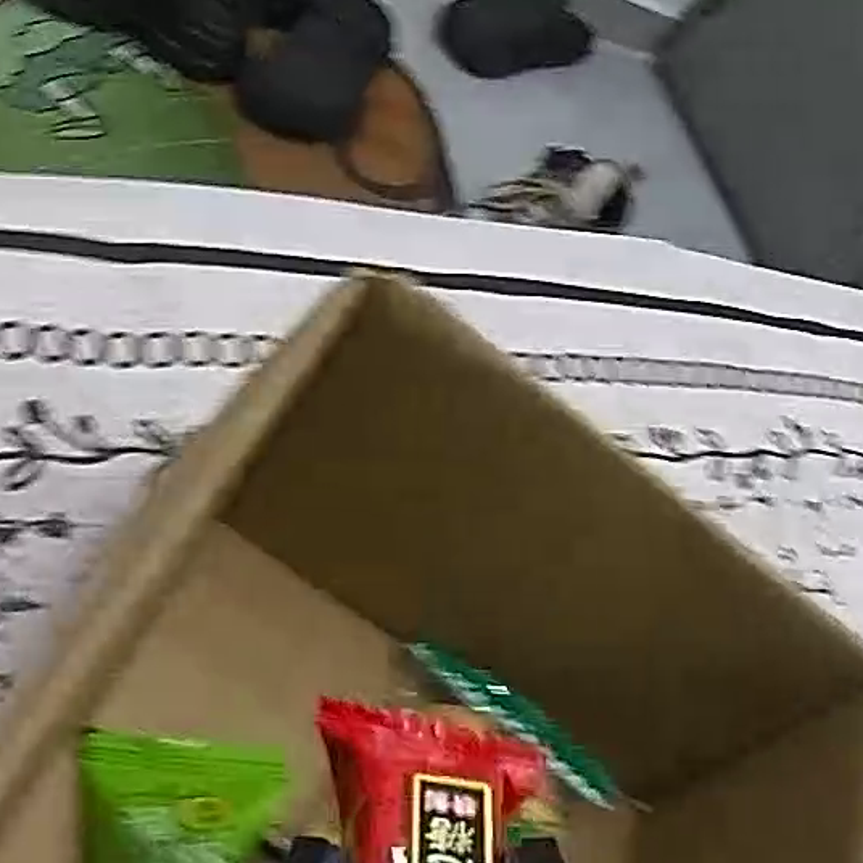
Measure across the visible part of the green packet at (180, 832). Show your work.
Real size ≈ 4.3 cm
Opposite edges: (79, 834), (285, 830)
Size in pixels = √((285 - 79)² + (834 - 830)²) = 206 px
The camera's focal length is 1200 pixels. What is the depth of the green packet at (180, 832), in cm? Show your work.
Depth = focal length × real size / size in pixels = 1200 × 4.3 / 206 = 25.0 cm
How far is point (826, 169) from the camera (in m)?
1.341
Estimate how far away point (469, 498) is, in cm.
25.8
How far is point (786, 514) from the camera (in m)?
0.418
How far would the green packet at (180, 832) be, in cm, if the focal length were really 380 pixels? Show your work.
Depth = focal length × real size / size in pixels = 380 × 4.3 / 206 = 7.9 cm
